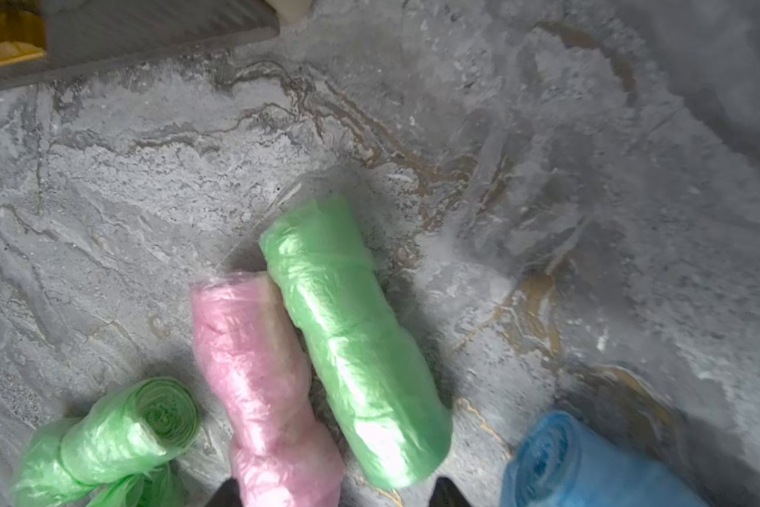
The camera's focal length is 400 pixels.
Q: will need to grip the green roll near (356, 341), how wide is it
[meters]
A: The green roll near (356, 341): about 0.035 meters.
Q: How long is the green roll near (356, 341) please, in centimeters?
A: I'd say 9.9 centimeters.
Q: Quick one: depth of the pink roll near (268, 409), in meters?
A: 0.156 meters from the camera.
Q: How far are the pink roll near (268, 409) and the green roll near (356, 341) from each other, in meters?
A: approx 0.047 meters
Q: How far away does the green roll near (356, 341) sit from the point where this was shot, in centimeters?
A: Roughly 13.9 centimeters.
